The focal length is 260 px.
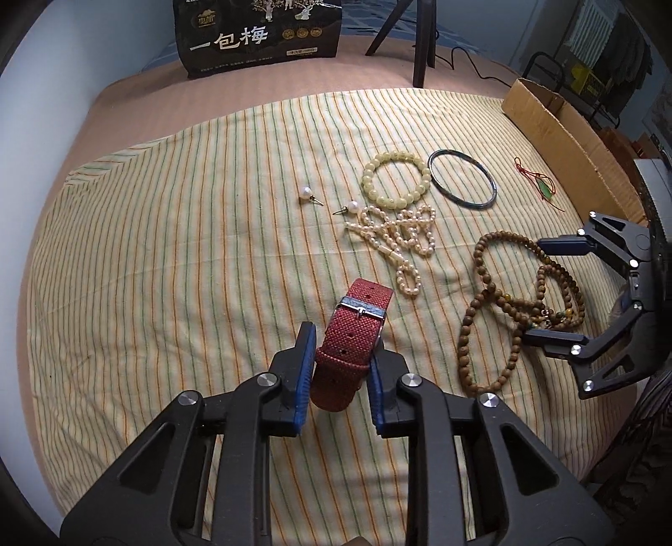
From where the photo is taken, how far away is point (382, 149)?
0.21 metres

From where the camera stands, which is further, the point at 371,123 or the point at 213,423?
the point at 371,123

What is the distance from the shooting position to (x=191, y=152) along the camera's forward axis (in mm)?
191

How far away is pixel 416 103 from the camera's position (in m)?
0.25

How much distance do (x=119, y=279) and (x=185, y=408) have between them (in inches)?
5.63

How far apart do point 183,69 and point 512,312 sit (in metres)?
0.54

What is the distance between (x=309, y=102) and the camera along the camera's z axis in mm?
231

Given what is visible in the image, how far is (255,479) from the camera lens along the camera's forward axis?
0.04 meters

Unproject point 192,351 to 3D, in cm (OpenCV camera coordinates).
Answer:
(-8.5, 5.1, 13.0)

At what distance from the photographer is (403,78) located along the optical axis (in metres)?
0.29

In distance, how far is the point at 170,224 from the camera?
0.526 ft

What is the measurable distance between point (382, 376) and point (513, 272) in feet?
0.49

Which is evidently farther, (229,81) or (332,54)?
(332,54)

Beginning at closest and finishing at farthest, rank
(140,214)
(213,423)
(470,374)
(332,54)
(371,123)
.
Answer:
(213,423)
(470,374)
(140,214)
(371,123)
(332,54)

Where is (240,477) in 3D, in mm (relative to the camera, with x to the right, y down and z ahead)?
(-21, 46, 39)

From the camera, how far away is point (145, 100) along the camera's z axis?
0.24 m

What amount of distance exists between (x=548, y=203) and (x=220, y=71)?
46.0cm
